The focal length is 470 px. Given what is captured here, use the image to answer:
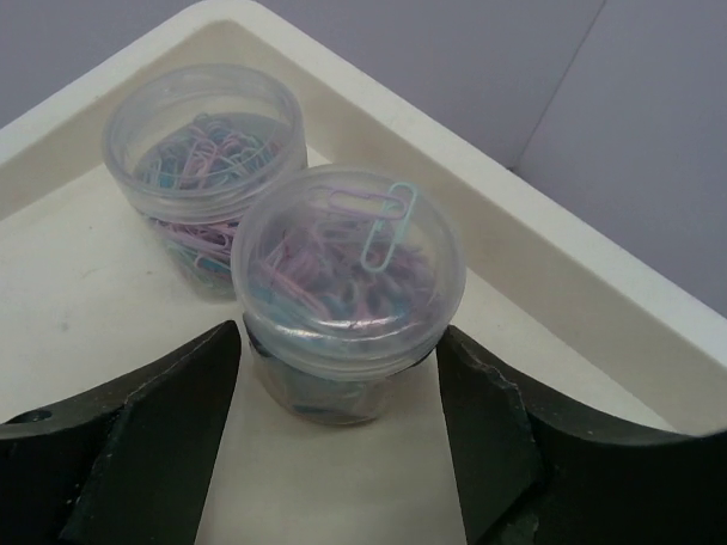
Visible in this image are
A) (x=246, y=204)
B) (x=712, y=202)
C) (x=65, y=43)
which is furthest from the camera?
(x=65, y=43)

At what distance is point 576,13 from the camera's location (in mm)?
402

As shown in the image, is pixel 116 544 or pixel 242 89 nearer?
pixel 116 544

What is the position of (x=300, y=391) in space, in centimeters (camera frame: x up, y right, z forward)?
(-3.3, -1.7, 12.8)

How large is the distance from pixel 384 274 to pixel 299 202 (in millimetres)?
31

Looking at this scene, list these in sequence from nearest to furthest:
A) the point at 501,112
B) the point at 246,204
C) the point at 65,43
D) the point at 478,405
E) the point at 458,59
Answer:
the point at 478,405
the point at 246,204
the point at 65,43
the point at 458,59
the point at 501,112

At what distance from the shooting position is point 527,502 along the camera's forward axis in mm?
71

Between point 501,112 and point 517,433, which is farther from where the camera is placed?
point 501,112

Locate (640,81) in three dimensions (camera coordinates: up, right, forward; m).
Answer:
(0.146, 0.212, 0.363)

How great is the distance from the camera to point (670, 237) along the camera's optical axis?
13.67 inches

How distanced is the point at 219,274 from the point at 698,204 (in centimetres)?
32.7

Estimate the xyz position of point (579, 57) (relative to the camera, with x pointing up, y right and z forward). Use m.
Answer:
(0.195, 0.196, 0.430)

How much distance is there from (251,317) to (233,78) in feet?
0.28

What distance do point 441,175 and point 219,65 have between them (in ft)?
0.27

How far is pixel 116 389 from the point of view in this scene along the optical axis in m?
0.09

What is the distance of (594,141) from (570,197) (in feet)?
0.19

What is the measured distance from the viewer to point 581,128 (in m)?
0.43

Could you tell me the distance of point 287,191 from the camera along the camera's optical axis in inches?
5.01

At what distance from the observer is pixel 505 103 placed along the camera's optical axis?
1.567ft

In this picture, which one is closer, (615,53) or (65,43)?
(65,43)

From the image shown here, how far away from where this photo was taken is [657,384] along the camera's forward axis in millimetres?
152

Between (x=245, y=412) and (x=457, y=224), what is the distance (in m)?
0.10

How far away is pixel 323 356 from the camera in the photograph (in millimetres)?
108
